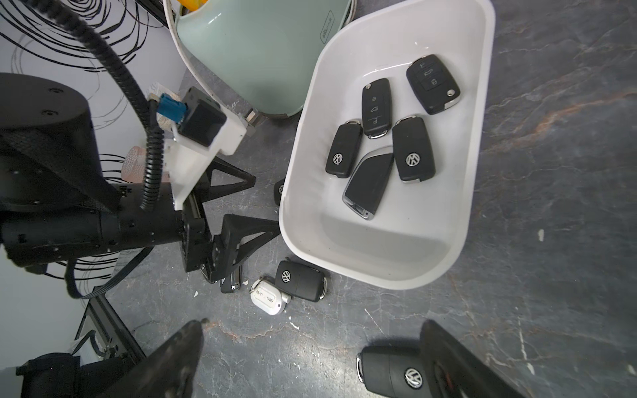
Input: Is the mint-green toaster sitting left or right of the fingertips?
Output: left
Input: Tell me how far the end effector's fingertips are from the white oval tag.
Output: 0.200 m
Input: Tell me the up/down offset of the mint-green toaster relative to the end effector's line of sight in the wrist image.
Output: up: 0.113 m
